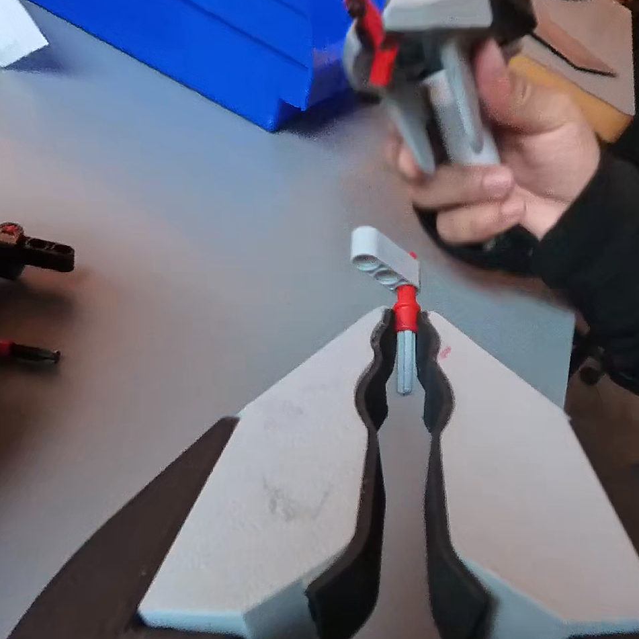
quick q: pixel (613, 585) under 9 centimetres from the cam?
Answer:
yes
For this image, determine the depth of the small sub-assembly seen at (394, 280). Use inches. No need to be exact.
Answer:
5 inches.
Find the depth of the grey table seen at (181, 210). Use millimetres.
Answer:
Maybe 291 millimetres.
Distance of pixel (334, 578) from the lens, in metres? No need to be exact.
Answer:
The camera is 0.07 metres from pixel (334, 578).
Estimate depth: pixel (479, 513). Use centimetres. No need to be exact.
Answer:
Maybe 7 centimetres.
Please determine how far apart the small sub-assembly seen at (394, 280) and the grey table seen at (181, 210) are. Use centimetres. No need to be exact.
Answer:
They're about 18 centimetres apart.
